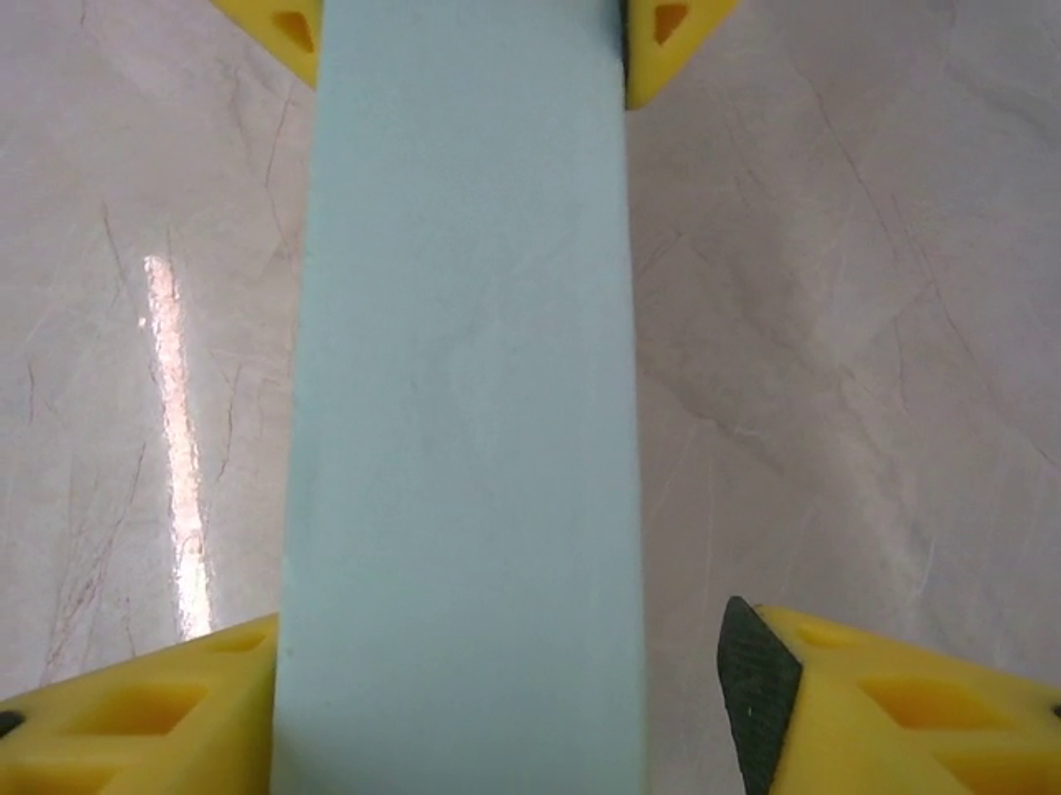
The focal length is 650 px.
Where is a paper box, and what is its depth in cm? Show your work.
Pixel: (466, 416)
Opposite edges: (294, 397), (635, 397)
Apparent size = 635 - 294 = 341 px
Physical size ≈ 4.1 cm
Distance from the camera = focal length · physical size / apparent size = 650 · 4.1 / 341 = 7.8 cm
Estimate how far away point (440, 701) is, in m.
0.070
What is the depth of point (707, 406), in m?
0.184
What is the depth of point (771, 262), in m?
0.194
